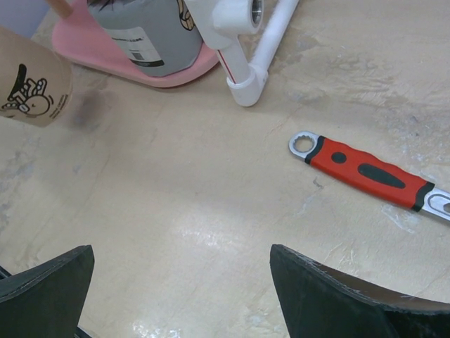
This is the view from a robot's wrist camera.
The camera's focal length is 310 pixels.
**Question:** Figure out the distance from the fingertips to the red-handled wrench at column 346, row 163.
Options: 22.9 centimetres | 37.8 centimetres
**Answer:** 22.9 centimetres

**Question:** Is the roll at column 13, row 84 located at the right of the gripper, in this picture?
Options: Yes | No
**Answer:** No

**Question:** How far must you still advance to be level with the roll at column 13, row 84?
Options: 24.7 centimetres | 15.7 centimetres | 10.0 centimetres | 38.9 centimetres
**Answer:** 24.7 centimetres

